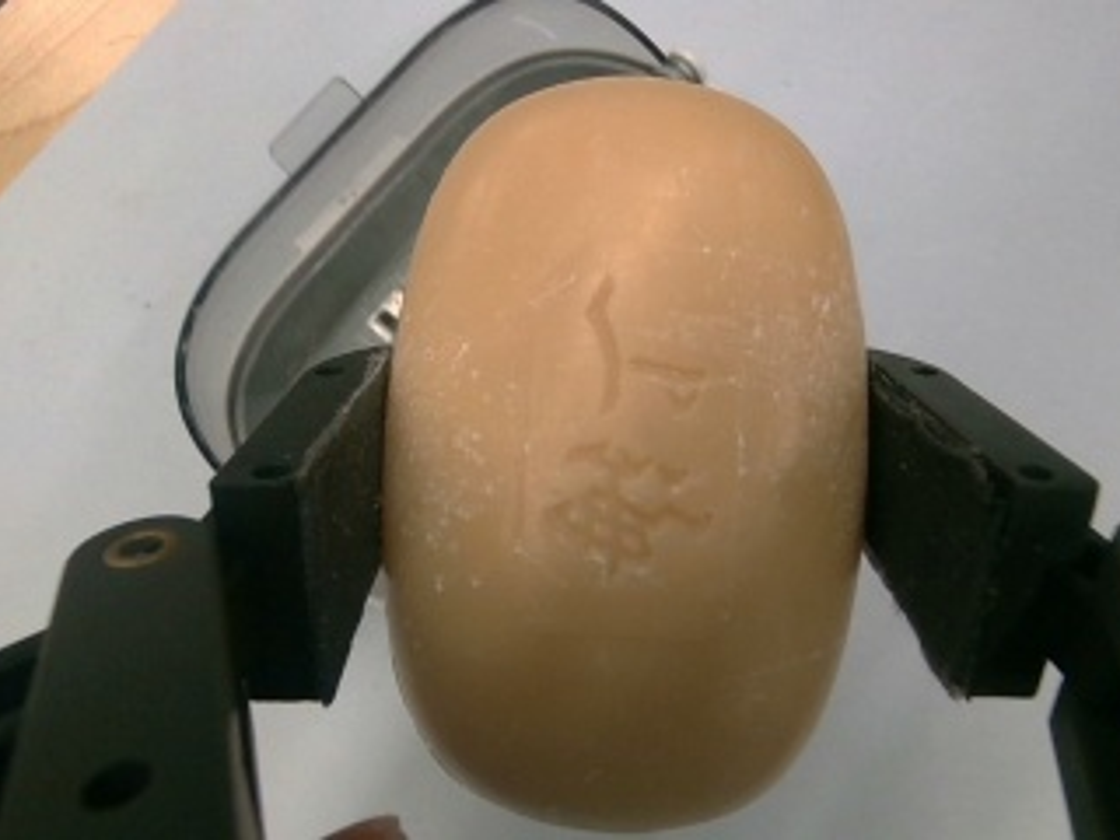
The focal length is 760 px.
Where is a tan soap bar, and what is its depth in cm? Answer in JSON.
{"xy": [624, 428], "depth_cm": 8.1}
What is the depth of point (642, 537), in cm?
8.1
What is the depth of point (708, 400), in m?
0.082
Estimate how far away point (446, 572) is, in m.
0.085
